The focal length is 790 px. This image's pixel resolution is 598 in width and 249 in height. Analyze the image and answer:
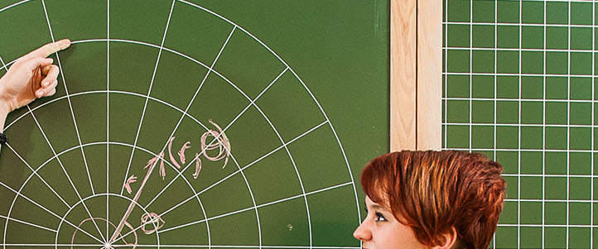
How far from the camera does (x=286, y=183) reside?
1.69 metres

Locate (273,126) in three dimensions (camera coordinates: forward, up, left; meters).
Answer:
(1.70, 0.00, 0.06)

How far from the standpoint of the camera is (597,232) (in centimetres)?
182

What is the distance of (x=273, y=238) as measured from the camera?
1676 mm

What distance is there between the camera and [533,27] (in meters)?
1.82

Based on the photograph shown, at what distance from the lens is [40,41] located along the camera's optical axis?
1.60 m

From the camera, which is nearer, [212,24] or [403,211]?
[403,211]

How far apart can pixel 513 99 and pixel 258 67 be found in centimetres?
56

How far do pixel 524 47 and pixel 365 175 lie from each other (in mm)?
603

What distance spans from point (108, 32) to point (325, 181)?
22.0 inches

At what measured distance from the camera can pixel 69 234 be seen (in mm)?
1593

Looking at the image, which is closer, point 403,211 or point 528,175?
point 403,211

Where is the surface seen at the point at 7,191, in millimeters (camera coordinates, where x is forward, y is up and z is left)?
(1572, -139, 605)

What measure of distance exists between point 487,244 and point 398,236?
5.6 inches

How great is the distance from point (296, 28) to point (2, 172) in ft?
2.28

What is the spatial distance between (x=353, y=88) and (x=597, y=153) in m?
0.56

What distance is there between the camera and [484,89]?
1.78 meters

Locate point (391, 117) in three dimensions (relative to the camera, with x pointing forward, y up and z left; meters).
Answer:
(1.73, 0.01, -0.19)

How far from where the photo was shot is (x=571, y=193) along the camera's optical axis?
181 cm

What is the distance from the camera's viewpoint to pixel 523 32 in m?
1.81
